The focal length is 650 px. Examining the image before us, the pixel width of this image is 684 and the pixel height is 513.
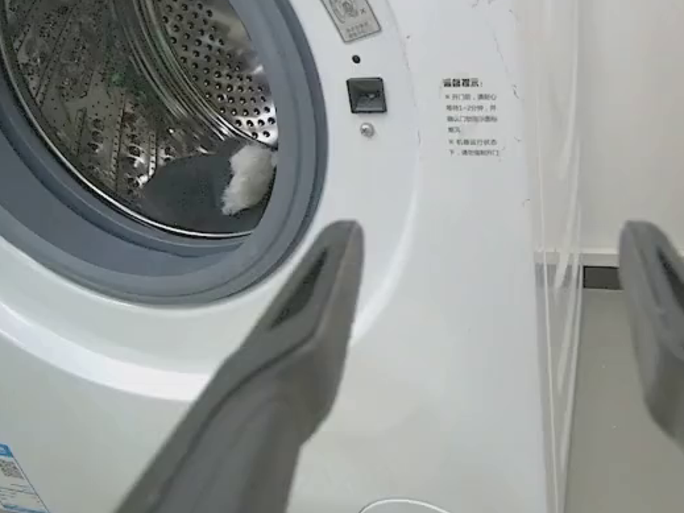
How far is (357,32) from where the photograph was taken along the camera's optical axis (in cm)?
37.5

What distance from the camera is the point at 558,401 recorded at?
1.820ft

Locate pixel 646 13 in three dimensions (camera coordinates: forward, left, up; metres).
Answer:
(0.733, -0.374, 0.303)

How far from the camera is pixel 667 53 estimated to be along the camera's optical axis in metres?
0.74

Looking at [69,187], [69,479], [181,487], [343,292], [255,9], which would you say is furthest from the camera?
[69,479]

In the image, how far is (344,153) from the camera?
42.3cm

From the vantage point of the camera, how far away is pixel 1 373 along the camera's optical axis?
0.66 m

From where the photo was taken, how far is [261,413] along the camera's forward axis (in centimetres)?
8.0

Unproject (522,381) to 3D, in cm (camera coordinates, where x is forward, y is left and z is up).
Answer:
(44.1, -12.4, -8.7)

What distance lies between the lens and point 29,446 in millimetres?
714

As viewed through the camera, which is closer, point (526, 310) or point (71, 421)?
point (526, 310)

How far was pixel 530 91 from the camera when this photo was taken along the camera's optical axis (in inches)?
14.01

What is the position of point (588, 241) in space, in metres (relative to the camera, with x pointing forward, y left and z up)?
(0.935, -0.370, 0.021)

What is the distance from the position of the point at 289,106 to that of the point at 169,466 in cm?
35.7

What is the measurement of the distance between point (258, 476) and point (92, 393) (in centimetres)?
59.2

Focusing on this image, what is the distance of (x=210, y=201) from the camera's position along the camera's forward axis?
0.64 m

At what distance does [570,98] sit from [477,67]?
349 mm

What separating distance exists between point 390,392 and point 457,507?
0.13 metres

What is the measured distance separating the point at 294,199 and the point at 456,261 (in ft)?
0.40

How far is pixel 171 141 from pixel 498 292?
1.435 ft

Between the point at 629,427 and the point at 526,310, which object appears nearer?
the point at 526,310

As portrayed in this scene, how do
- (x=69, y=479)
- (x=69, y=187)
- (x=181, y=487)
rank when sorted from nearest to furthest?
1. (x=181, y=487)
2. (x=69, y=187)
3. (x=69, y=479)

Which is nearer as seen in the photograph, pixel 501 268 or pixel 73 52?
pixel 501 268
